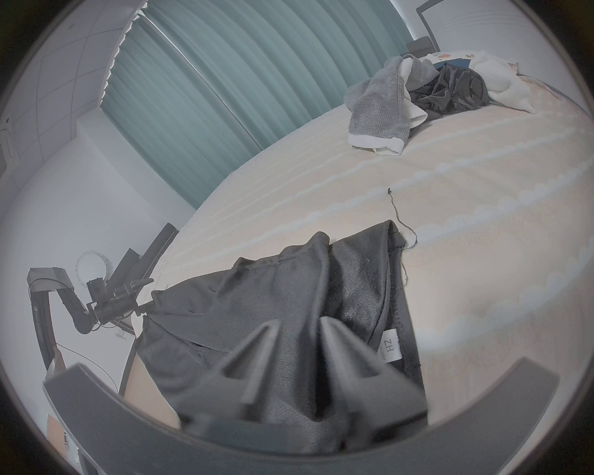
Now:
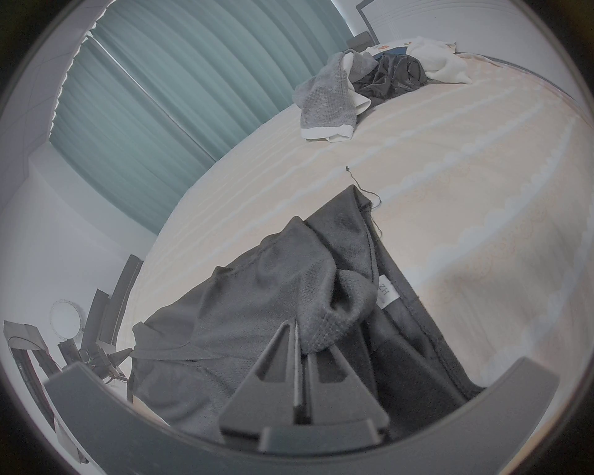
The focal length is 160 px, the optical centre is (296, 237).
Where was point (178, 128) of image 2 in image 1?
[228, 112]
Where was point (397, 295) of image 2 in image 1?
[400, 356]
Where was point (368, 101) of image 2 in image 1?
[425, 114]
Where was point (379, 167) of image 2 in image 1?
[425, 198]
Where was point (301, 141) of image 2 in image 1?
[347, 147]
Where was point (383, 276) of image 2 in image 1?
[393, 331]
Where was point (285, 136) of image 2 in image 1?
[332, 137]
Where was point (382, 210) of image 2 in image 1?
[416, 253]
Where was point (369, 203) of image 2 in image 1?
[403, 243]
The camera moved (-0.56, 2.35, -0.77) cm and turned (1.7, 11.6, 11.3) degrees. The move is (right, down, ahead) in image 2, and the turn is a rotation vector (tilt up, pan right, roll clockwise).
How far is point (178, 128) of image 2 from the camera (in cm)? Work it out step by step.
Same point in image 1: (228, 112)
Lens distortion: too large to triangulate
Estimated depth ≈ 112.4 cm
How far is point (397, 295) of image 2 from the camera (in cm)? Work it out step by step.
Same point in image 1: (400, 356)
Lens distortion: too large to triangulate
Estimated depth ≈ 8.9 cm
